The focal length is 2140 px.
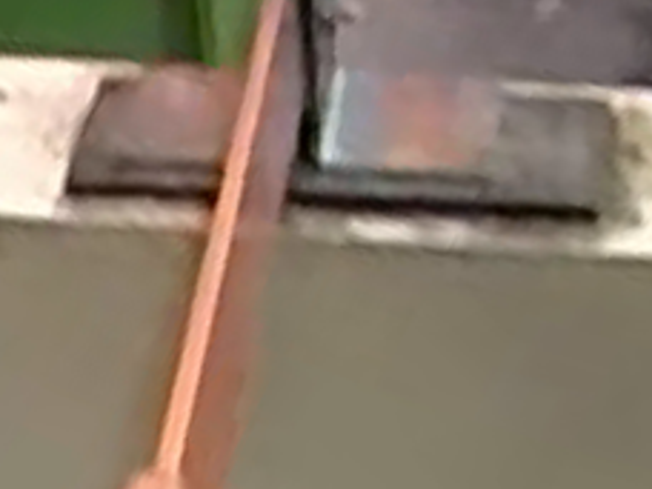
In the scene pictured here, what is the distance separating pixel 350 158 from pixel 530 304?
88mm

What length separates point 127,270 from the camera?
0.790m

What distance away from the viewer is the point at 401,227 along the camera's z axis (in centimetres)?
80.4

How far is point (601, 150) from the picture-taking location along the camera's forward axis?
0.828m

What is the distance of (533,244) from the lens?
2.609 feet

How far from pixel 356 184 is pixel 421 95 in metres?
0.075

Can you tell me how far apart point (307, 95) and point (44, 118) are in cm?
11.2

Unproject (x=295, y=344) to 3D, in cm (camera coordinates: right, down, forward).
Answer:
(-1.2, 4.0, 85.3)

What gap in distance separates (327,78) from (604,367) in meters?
0.155

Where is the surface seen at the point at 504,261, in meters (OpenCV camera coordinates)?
(0.066, 0.006, 0.799)

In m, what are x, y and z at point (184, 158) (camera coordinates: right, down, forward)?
(-0.054, -0.033, 0.815)

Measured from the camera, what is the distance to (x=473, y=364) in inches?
33.12

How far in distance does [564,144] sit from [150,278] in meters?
0.162

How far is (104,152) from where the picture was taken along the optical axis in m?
0.832

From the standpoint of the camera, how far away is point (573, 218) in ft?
2.600

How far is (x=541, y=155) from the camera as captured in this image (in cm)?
80.2

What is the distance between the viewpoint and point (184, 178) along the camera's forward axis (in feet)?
2.652

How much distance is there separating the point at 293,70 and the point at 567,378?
0.160 meters
